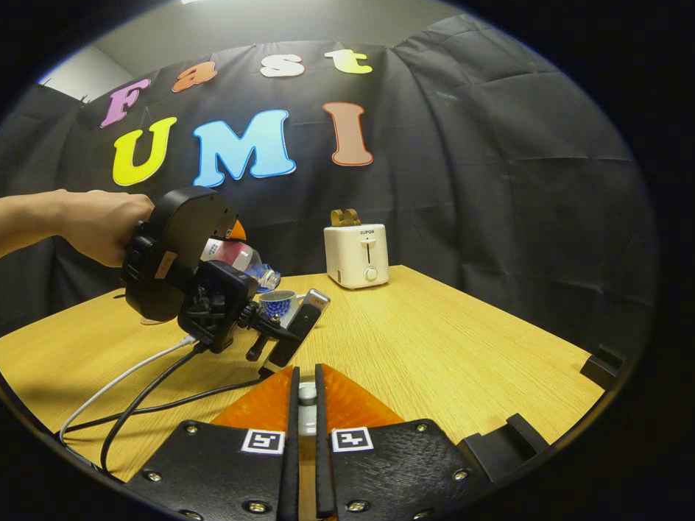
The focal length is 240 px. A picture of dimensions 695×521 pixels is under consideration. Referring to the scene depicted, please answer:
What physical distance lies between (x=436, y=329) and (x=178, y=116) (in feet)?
3.725

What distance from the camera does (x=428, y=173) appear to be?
0.787 meters

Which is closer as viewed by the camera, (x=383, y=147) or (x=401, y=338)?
(x=401, y=338)

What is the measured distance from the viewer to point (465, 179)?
699mm

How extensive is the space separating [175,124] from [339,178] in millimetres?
712

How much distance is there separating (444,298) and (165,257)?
486 millimetres

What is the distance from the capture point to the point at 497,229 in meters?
0.642

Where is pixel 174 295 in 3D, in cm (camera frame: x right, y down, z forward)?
(-15.6, 3.7, 16.9)

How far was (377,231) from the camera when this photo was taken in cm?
56.5

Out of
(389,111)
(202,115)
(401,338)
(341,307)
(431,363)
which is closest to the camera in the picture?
(431,363)

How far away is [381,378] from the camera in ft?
0.743

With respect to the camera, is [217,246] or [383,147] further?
[383,147]

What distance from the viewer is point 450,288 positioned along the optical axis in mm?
524

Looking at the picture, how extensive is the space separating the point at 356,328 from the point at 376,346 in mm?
70

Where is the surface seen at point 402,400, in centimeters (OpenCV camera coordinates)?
(6.1, 15.0, 18.5)

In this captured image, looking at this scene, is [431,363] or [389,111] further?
[389,111]

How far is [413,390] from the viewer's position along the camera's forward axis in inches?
7.85

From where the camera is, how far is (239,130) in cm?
66.1

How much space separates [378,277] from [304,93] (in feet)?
2.741

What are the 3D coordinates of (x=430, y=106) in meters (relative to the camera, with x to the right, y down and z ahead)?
(0.381, -0.704, 0.721)

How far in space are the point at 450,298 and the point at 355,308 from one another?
20.7cm

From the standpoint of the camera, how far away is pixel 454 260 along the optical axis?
2.562 ft

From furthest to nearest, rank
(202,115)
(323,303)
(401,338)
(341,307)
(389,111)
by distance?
(389,111), (202,115), (341,307), (401,338), (323,303)
